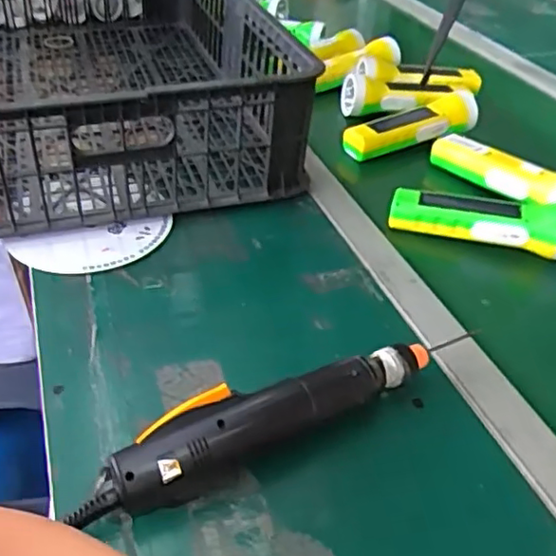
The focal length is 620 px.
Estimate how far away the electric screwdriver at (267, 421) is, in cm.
42.2
